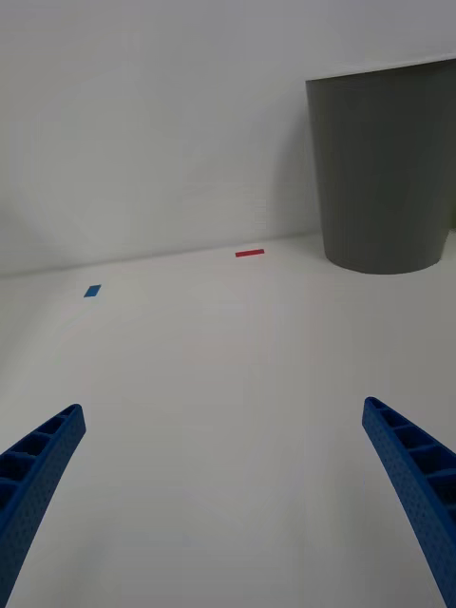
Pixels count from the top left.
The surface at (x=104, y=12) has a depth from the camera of 46.3 centimeters.
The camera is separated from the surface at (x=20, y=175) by 55.8 centimeters.
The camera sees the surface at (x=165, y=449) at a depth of 28.4 centimeters.
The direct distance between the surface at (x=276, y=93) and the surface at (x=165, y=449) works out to 48.1 centimeters.
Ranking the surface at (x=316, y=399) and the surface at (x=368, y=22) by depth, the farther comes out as the surface at (x=368, y=22).
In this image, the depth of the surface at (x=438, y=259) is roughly 48.2 centimeters.
